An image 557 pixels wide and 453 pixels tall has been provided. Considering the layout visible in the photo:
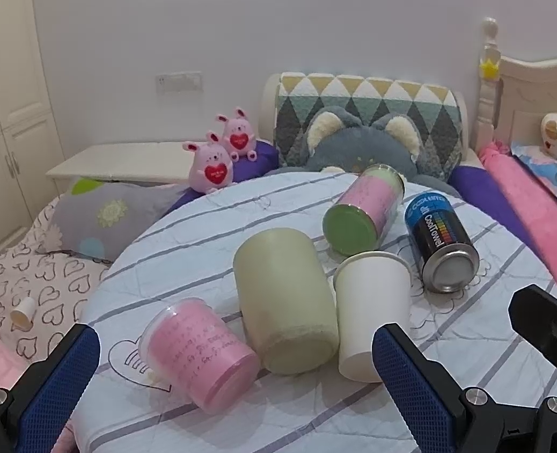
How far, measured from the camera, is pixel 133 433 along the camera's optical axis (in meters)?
0.188

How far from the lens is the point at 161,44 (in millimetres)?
1235

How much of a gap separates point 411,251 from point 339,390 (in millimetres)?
203

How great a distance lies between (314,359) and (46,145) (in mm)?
2009

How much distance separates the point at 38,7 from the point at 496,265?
7.249 ft

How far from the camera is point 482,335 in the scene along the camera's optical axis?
0.849ft

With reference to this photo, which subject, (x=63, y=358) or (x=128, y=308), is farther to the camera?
(x=128, y=308)

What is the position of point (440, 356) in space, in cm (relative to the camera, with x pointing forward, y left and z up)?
(24.7, -14.4, -11.0)

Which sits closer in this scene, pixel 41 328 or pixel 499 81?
pixel 41 328

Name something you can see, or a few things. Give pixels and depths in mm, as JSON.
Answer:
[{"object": "pale green cup", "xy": [284, 299], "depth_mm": 234}, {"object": "pink cup", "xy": [200, 353], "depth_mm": 199}, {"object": "white paper cup", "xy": [370, 309], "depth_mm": 233}, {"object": "grey plush", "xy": [358, 141], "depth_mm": 949}]

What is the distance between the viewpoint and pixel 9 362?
45.2 centimetres

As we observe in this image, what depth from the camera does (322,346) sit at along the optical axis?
22.7 centimetres

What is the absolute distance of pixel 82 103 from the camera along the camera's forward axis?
4.871 ft

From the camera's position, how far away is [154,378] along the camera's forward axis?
232mm

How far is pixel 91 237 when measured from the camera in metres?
1.012

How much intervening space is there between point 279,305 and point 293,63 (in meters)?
1.169

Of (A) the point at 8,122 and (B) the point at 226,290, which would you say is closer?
(B) the point at 226,290

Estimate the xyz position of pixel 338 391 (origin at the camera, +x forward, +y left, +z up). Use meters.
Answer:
(0.228, -0.049, -0.124)
